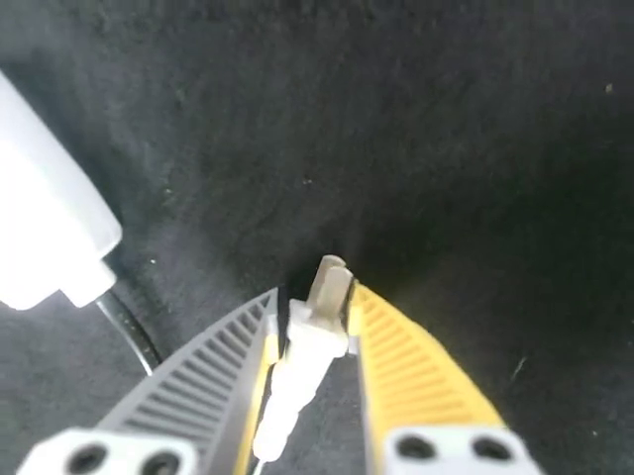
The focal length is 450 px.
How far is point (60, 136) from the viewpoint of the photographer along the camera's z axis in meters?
0.11

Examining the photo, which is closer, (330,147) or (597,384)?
(330,147)

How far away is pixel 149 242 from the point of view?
12.1cm

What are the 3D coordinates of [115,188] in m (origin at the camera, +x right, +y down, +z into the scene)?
(-0.049, -0.011, 0.115)

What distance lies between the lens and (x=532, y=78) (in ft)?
0.33

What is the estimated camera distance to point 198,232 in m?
0.12

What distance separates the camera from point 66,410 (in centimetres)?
14.5

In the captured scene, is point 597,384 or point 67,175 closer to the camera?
point 67,175

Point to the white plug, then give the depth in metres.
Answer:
(302, 356), 0.120 metres

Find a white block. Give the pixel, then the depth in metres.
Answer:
(45, 229), 0.106 metres

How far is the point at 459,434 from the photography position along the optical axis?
75 millimetres

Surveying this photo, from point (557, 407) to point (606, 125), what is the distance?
3.31 inches

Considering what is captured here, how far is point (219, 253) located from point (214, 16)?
0.189ft

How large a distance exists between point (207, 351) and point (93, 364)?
0.06m

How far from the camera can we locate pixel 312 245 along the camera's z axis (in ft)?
0.39

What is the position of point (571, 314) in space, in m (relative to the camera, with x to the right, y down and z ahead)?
(0.072, 0.022, 0.123)

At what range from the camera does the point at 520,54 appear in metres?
0.10

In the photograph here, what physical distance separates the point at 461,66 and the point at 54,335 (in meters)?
0.13

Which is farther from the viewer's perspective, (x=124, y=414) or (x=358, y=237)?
(x=358, y=237)
